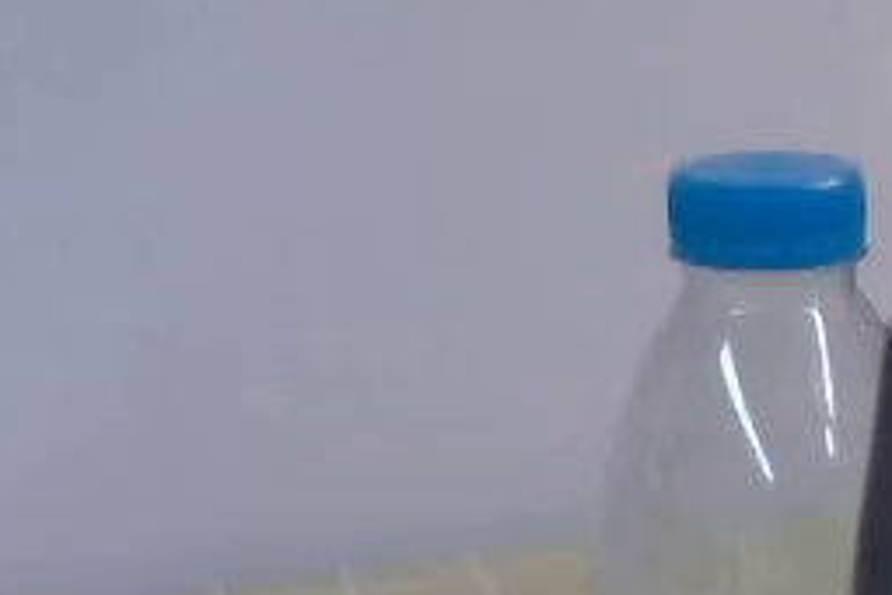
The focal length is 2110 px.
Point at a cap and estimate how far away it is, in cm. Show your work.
Location: (767, 211)
Edges: (669, 210), (865, 210)
Apparent span = 865 - 669 = 196 px
Physical span ≈ 3.1 cm
Distance from the camera = focal length × physical span / apparent span = 2110 × 3.1 / 196 = 33.4 cm
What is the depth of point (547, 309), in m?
0.809
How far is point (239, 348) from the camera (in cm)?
79.3
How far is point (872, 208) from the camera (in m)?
0.823
